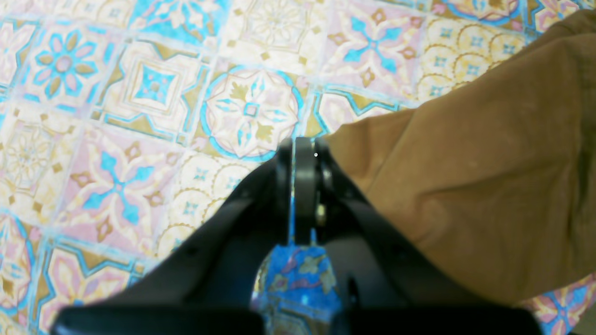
point column 526, row 31 distance from point column 37, row 57 (centimetres): 45.5
closest to lens, point column 37, row 57 or point column 551, row 307: point column 551, row 307
depth to point column 109, row 205 (centimetres): 20.3
point column 63, row 293 or point column 526, row 31 farther away: point column 526, row 31
distance camera to point column 244, row 130 (centimetres): 21.3
point column 63, row 293–point column 57, row 143 distance (centimetres): 12.4
distance camera to point column 57, row 143 (centimetres): 21.5
